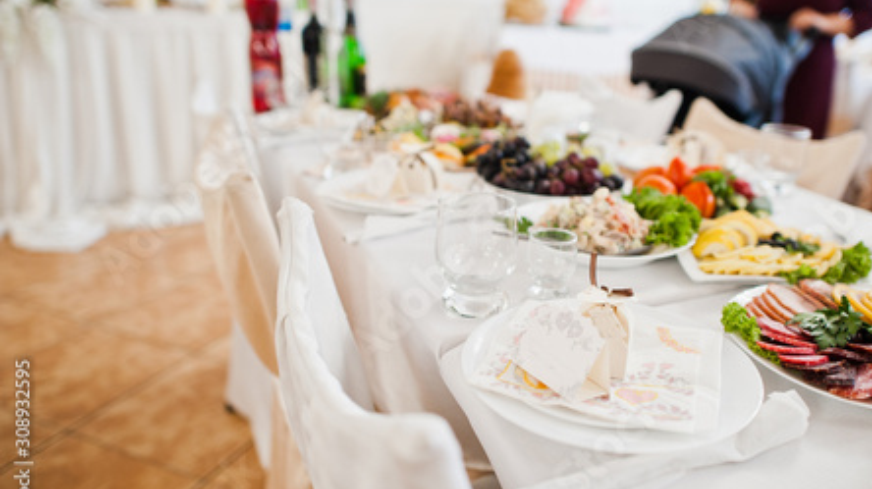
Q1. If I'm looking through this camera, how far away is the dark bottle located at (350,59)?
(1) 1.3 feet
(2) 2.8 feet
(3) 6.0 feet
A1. (3) 6.0 feet

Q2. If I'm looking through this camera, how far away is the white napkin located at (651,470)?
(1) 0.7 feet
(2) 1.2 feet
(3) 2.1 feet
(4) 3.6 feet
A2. (3) 2.1 feet

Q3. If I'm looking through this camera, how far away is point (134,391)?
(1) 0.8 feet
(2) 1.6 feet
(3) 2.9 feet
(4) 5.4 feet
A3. (4) 5.4 feet

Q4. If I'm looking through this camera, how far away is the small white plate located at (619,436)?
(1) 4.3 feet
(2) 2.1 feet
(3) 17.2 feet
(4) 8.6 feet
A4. (2) 2.1 feet

